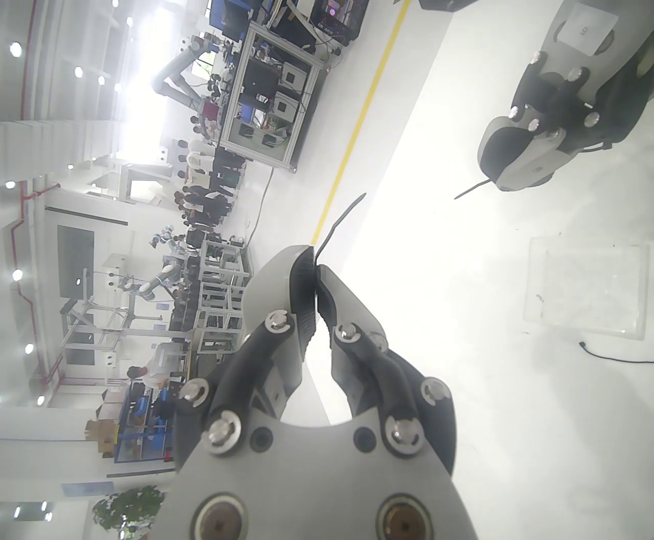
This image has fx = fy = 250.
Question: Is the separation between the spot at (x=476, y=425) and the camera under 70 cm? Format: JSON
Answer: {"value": true}

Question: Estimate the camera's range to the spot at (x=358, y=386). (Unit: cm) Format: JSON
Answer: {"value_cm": 8.2}

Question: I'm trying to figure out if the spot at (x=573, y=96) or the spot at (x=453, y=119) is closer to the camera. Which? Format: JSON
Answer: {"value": "spot at (x=573, y=96)"}

